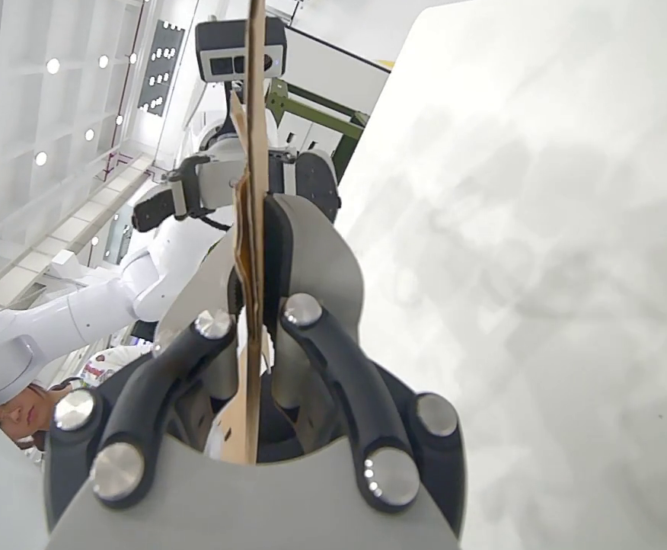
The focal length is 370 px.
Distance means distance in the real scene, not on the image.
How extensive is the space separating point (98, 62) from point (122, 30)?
2.344ft

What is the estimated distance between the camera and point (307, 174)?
24.1cm

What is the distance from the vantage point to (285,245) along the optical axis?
9.9 cm

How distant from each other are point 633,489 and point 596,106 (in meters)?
0.219

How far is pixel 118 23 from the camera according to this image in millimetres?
4674

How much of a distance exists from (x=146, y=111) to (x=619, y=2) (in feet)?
22.507

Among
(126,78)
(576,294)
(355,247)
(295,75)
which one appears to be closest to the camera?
(576,294)

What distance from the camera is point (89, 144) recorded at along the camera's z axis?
540.9 centimetres

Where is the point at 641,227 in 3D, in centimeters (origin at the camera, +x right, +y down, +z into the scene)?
(16.6, -2.6, 20.7)

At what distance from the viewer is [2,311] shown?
1.623ft

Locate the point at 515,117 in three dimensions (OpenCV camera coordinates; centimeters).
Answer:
(15.5, -13.4, 30.8)

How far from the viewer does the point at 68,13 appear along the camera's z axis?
12.382 feet

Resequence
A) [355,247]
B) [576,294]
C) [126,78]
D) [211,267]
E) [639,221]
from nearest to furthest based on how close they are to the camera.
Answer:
[211,267] → [639,221] → [576,294] → [355,247] → [126,78]

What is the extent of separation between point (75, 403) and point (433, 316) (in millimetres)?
327

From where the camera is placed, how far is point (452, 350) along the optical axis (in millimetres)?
327

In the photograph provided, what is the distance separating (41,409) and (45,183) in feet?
19.334

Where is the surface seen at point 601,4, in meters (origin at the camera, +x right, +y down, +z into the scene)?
(0.194, -0.189, 0.242)

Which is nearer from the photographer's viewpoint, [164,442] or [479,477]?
[164,442]

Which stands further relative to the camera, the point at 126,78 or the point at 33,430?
the point at 126,78

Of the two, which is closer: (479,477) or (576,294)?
(576,294)

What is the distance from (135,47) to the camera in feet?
16.622

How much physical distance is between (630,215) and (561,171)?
0.061 metres

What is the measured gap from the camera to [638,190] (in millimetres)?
211
